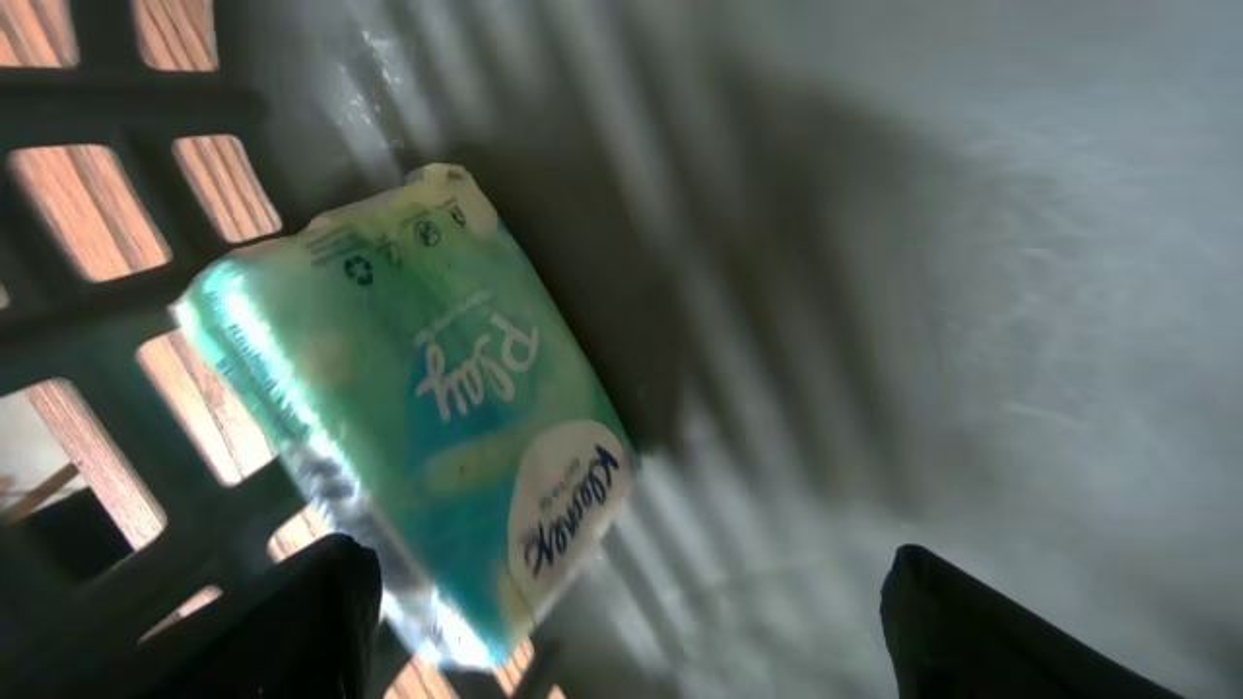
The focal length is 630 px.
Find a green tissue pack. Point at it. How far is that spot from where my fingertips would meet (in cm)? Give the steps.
Where the fingertips would meet: pixel (618, 575), depth ~ 9.5 cm
Green tissue pack: pixel (420, 428), depth ~ 9.5 cm
Ahead = object depth - fingertip depth = 9.5 - 9.5 = 0.0 cm
Right of the fingertips ~ -3.0 cm
Down from the fingertips ~ -2.2 cm
Distance = sqrt(ahead**2 + right**2 + down**2) = sqrt(0.0**2 + (-3.0)**2 + (-2.2)**2) = 3.7 cm
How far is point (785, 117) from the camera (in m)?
0.11
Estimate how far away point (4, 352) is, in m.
0.08
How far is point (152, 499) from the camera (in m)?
0.09
